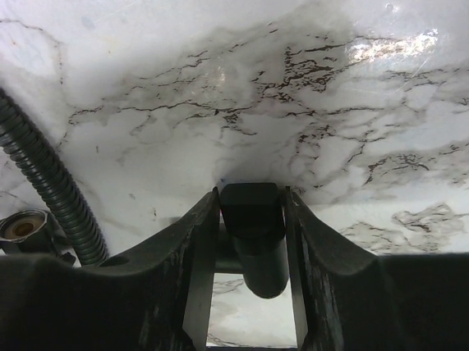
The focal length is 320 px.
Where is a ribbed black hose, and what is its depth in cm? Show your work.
Pixel: (22, 142)
Endpoints: (34, 186), (63, 166)
Apparent span = √((63 − 34)² + (186 − 166)²) = 35 px
Real span ≈ 1.6 cm
Distance from the camera = focal length × real span ÷ apparent span = 320 × 1.6 ÷ 35 = 14.6 cm
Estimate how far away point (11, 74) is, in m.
0.129
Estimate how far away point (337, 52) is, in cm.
11.2
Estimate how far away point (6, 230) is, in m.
0.165
